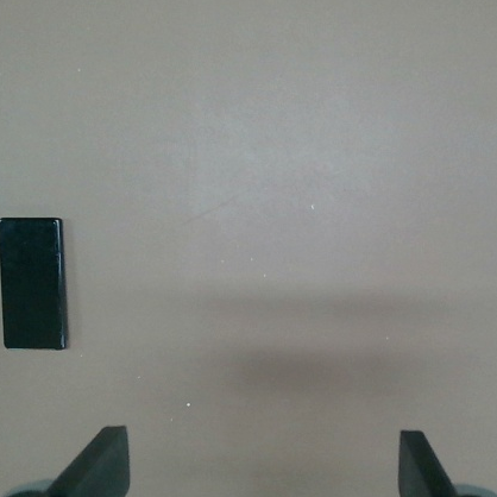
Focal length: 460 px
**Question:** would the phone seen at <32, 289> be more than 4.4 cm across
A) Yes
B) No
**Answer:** A

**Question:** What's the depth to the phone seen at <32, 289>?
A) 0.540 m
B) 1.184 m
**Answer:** A

